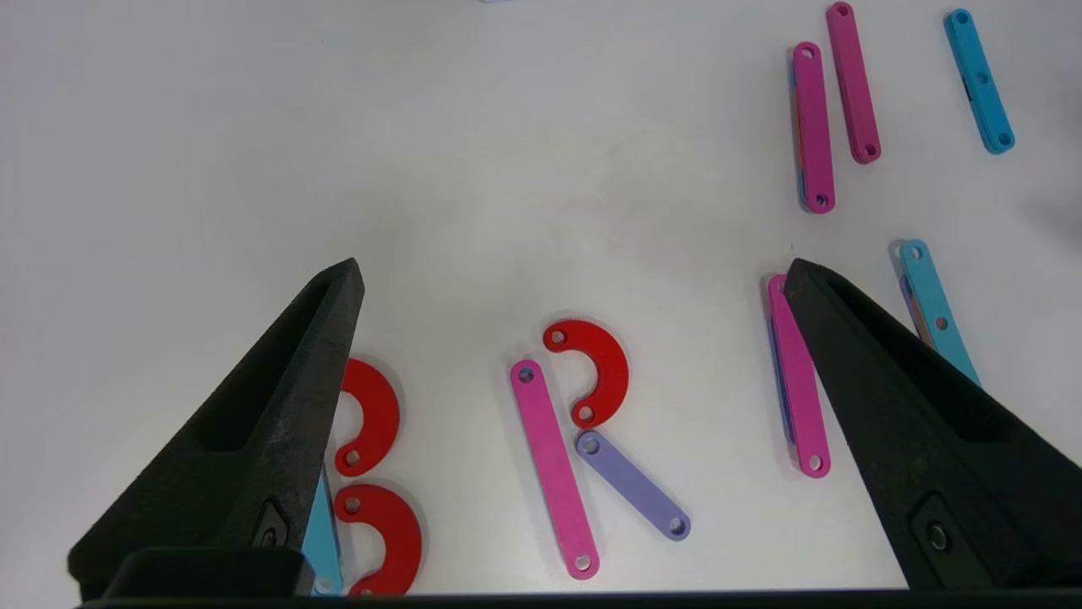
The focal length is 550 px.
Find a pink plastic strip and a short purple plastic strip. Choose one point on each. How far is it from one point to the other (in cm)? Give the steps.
Pink plastic strip: pixel (527, 379), depth ~ 33.8 cm
Short purple plastic strip: pixel (595, 449), depth ~ 33.6 cm
Difference across the image ~ 6.0 cm
Depth difference = 33.8 - 33.6 = 0.2 cm
Straight-line distance = sqrt(difference across the image**2 + depth difference**2) = sqrt(6.0**2 + 0.2**2) = 6.0 cm
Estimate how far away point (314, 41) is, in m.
0.37
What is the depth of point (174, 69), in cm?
36.2
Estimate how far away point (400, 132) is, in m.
0.36
